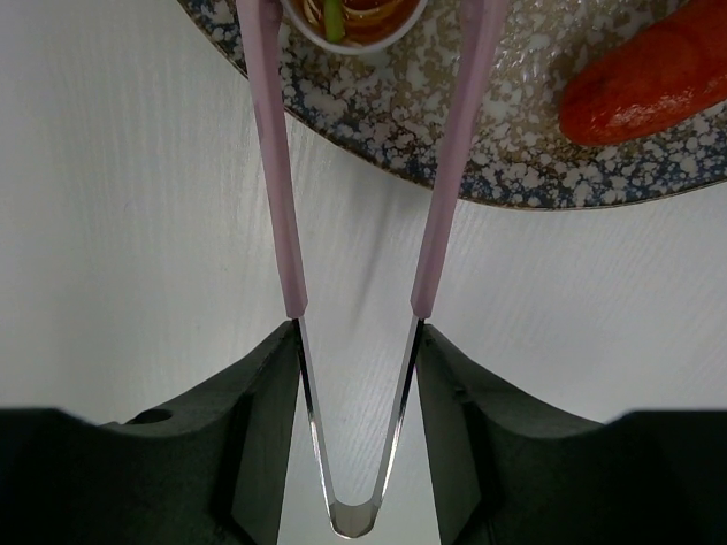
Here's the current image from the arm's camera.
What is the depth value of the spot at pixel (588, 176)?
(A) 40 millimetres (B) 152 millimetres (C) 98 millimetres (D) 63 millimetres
(B) 152 millimetres
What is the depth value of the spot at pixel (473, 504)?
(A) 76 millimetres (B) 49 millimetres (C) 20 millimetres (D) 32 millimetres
(A) 76 millimetres
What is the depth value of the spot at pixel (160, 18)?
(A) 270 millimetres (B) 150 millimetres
(B) 150 millimetres
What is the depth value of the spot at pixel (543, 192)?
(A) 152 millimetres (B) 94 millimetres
(A) 152 millimetres
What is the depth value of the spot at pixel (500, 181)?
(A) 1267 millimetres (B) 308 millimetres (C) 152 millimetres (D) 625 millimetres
(C) 152 millimetres
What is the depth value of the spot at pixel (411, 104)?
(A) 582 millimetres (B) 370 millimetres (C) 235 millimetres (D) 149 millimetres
(D) 149 millimetres
